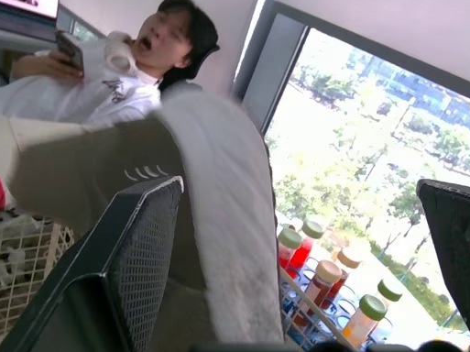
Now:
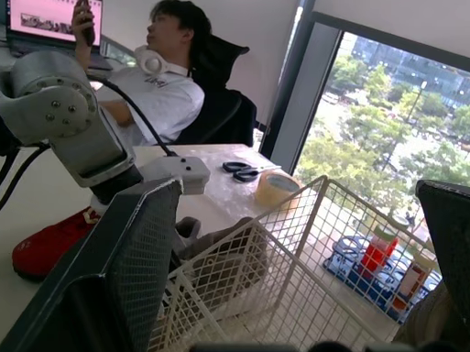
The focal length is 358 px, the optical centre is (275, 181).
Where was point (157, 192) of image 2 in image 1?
on the gripper
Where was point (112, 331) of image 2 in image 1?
on the gripper
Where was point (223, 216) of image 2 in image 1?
hidden
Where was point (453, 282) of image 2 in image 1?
on the gripper
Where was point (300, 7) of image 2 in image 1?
out of view
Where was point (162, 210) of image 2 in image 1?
on the gripper
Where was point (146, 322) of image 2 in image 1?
on the gripper
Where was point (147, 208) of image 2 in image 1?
on the gripper
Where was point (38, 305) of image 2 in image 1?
on the gripper
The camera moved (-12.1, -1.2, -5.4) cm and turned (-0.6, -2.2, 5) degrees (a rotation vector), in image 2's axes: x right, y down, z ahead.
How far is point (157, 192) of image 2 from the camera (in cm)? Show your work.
In image 1: it moves with the camera, so can't triangulate
Depth by eye ≈ 8.2 cm
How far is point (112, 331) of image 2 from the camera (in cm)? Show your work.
In image 1: it moves with the camera, so can't triangulate
Depth by eye ≈ 6.6 cm
